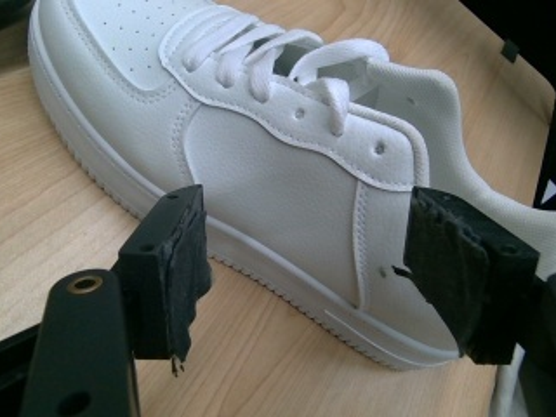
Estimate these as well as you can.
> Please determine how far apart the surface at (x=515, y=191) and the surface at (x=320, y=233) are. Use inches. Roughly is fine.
About 10 in.
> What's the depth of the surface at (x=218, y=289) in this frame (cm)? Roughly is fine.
About 18 cm.
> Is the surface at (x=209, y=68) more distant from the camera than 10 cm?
Yes.
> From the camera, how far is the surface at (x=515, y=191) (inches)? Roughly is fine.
About 13 in.
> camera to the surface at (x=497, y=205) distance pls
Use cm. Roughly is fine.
About 18 cm.
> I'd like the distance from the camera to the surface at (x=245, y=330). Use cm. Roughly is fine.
About 18 cm.
